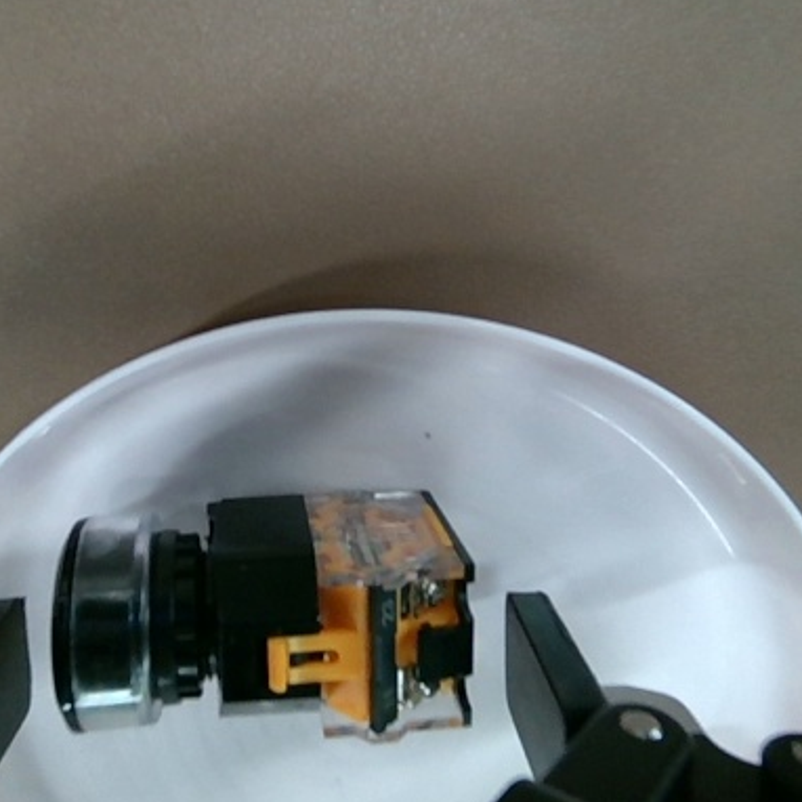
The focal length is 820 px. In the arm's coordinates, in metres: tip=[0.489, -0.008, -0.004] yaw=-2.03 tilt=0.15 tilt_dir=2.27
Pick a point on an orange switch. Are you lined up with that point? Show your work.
Orange switch: at (271, 614)
Where the gripper would land: (266, 609)
Offset right in the image ≈ 0.004 m
Offset up in the image ≈ 0.019 m
Image right, in the arm's axes = (cos(yaw), sin(yaw)) = (cos(-2.03), sin(-2.03)) = (-0.443, -0.896)
Image up, in the arm's axes = (-sin(yaw), cos(yaw)) = (0.896, -0.443)
Move = offset right × image right + offset up × image up = 0.004 × (-0.443, -0.896) + 0.019 × (0.896, -0.443) = (0.015, -0.012) m
Goal = tip + move = (0.489, -0.008) + (0.015, -0.012) = (0.504, -0.020) m
Distance to move = √(0.015² + (-0.012)²) = 0.019 m
Lined up (within 0.02 m)? 0.019 < 0.02, so yes
